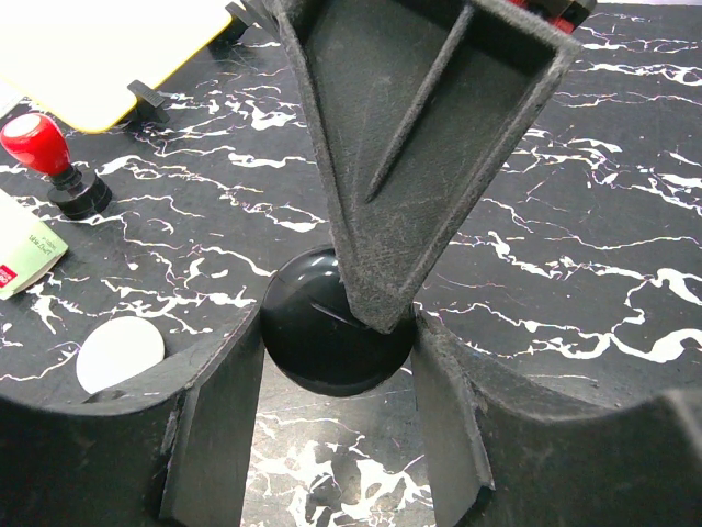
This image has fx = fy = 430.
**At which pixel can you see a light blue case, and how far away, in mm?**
Not in view

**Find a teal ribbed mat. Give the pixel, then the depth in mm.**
Can't see any teal ribbed mat

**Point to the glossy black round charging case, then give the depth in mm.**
<313, 346>, 128 mm

